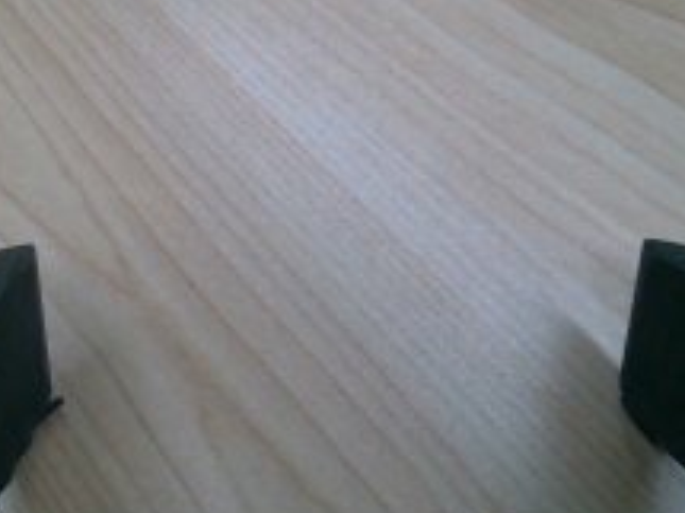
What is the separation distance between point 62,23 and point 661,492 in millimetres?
127

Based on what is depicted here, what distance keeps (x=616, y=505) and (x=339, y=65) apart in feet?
0.274

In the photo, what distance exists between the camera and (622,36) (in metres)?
0.136

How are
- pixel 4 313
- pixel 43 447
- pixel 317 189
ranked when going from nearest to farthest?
pixel 4 313 → pixel 43 447 → pixel 317 189

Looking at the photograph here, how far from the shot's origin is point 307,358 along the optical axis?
103 mm

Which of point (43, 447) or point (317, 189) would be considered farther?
point (317, 189)

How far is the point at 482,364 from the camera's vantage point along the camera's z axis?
105mm

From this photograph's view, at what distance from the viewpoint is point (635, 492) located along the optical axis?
0.099 meters

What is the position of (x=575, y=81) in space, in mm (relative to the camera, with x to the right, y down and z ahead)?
(42, -32, 130)

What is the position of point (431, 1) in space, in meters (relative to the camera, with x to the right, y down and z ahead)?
(0.017, -0.050, 0.137)

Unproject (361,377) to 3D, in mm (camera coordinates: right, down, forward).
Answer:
(3, 17, 102)

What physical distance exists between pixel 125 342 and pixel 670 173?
94 millimetres

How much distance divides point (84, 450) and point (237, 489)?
22 mm

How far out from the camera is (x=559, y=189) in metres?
0.119

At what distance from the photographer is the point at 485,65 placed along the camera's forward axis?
0.130m

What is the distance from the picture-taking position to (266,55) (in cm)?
12.8

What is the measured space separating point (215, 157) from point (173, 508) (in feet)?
0.184

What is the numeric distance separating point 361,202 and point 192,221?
0.028m

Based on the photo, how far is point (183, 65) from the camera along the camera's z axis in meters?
0.125

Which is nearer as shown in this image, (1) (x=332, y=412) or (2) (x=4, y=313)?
(2) (x=4, y=313)

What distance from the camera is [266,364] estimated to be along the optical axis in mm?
102

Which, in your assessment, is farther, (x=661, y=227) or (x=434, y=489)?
(x=661, y=227)

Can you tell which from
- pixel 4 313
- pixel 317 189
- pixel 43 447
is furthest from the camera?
pixel 317 189
